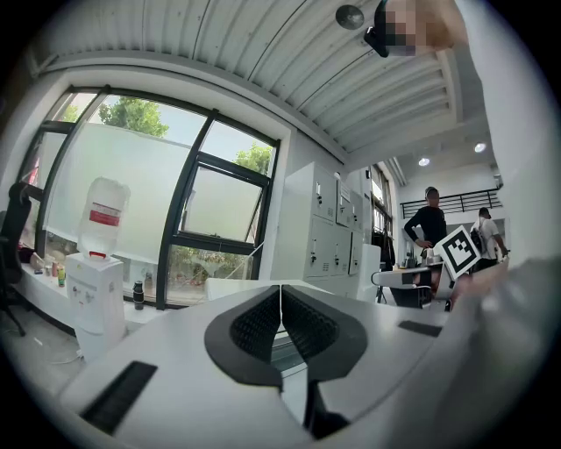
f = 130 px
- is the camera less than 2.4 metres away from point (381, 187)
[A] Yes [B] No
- B
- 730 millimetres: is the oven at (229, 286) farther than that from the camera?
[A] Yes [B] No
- B
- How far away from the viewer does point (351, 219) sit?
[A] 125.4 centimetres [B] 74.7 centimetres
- A
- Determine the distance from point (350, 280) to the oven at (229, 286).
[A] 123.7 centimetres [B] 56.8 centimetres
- A
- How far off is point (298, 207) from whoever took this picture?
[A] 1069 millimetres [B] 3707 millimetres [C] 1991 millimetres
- A
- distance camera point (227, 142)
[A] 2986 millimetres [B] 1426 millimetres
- B
